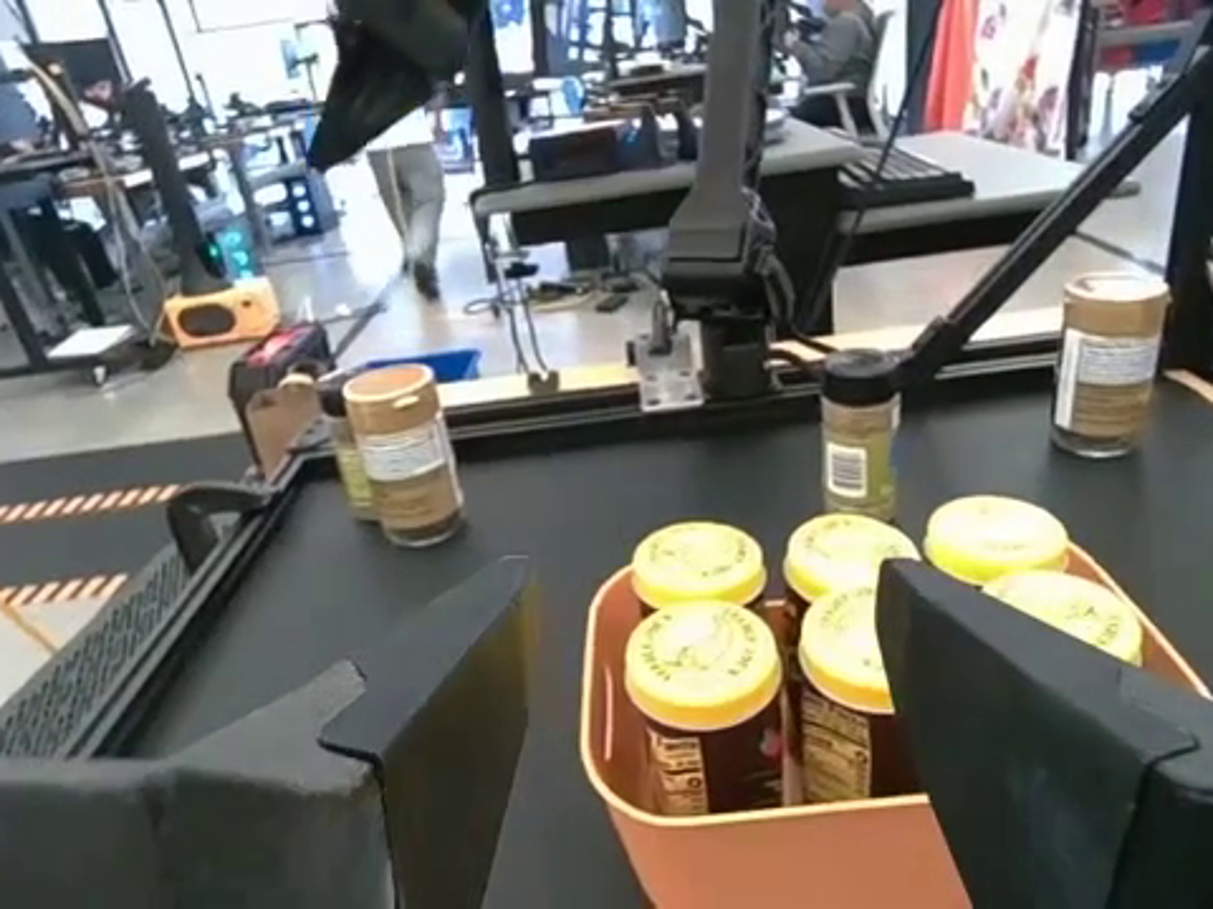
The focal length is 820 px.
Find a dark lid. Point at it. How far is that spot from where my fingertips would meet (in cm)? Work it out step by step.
Where the fingertips would meet: pixel (712, 606), depth ≈ 11.0 cm
Dark lid: pixel (862, 369), depth ≈ 47.2 cm
Ahead = object depth − fingertip depth = 47.2 − 11.0 = 36.2 cm
Right of the fingertips ≈ 12.1 cm
Down from the fingertips ≈ -7.3 cm
Distance = √(ahead² + right² + down²) = √(36.2² + 12.1² + (-7.3)²) = 38.9 cm
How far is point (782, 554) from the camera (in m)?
0.498
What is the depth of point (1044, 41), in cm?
403.6
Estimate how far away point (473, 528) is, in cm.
56.6
